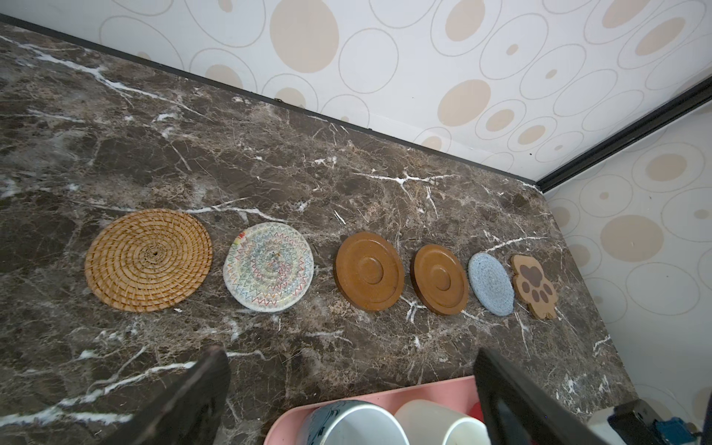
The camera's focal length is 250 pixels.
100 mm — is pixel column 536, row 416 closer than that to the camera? yes
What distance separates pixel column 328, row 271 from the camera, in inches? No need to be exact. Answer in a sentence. Pixel column 328, row 271 is at a depth of 13 in.
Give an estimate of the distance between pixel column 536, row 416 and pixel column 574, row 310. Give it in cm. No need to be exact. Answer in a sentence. Pixel column 536, row 416 and pixel column 574, row 310 are 65 cm apart.
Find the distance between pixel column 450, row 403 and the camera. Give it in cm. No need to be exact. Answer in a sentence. Pixel column 450, row 403 sits 33 cm from the camera.
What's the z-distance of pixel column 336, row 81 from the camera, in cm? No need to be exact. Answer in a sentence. From where the picture was taken, pixel column 336, row 81 is about 45 cm away.
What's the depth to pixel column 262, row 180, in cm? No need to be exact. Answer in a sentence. The distance between the lens and pixel column 262, row 180 is 36 cm.
